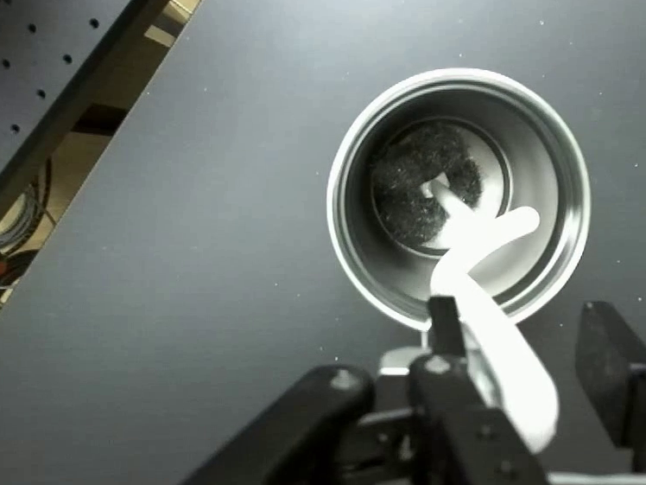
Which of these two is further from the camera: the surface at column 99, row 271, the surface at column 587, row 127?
the surface at column 99, row 271

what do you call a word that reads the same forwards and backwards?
It's called a palindrome.

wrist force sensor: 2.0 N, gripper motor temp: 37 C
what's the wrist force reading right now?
The wrist force sensor reads 2.0 N.

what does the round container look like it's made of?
Shiny metal, probably steel

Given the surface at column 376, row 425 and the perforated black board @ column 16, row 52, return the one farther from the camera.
the perforated black board @ column 16, row 52

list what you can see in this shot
I can see a round metal container with dark stuff in it, a white curved utensil-like object, black gripper parts, a dark tabletop, a panel with holes and some cables.

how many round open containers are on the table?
There is one round open container on the table.

